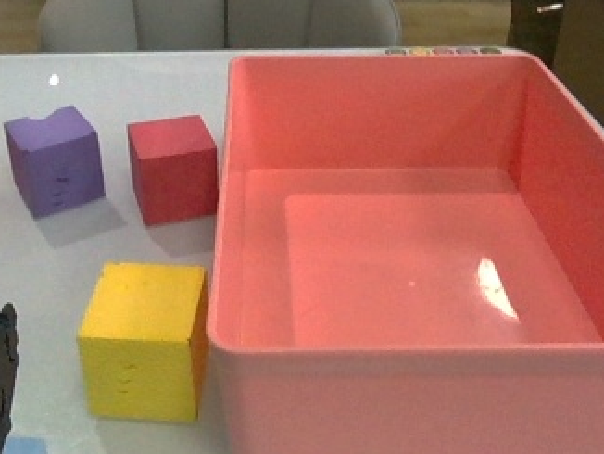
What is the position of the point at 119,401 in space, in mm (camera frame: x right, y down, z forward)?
(-100, 95, 405)

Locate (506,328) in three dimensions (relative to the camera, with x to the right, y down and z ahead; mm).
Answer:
(129, 63, 489)

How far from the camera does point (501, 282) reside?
0.527 meters

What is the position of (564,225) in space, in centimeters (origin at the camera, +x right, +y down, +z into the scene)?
(18.3, -0.3, 53.8)

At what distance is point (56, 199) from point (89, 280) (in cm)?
9.1

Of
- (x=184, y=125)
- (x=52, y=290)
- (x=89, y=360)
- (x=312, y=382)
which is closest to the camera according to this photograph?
(x=312, y=382)

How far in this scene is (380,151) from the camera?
63.4cm

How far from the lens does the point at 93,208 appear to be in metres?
0.584

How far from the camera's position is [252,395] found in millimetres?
340

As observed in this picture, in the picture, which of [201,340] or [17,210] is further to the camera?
[17,210]

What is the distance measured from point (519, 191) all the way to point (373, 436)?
317 mm

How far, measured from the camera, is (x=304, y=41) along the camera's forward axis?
41.29 inches

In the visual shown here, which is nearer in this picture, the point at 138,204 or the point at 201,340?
the point at 201,340

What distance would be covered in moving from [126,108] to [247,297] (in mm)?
310

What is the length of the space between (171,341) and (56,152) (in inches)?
9.19

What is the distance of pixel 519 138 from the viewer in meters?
0.619

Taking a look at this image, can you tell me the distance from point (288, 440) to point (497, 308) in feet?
0.661

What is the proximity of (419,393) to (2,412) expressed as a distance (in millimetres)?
271

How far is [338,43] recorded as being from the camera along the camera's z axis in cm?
101.9

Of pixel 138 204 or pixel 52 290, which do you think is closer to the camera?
pixel 52 290

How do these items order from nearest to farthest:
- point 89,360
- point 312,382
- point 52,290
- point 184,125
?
point 312,382
point 89,360
point 52,290
point 184,125

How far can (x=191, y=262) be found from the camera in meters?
0.534

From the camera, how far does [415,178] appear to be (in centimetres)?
62.9
